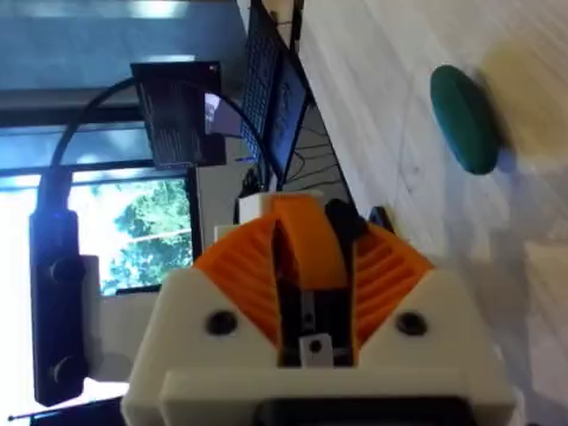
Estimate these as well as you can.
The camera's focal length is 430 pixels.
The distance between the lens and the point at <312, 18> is 69.6 centimetres.
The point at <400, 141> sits 43.0 centimetres from the camera.
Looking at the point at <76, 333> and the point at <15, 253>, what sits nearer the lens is the point at <76, 333>.
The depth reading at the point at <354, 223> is 16.4 centimetres.
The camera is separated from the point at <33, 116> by 312.9 centimetres.
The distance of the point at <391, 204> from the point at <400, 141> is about 7.4 centimetres.
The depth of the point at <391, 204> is 46.9 centimetres.
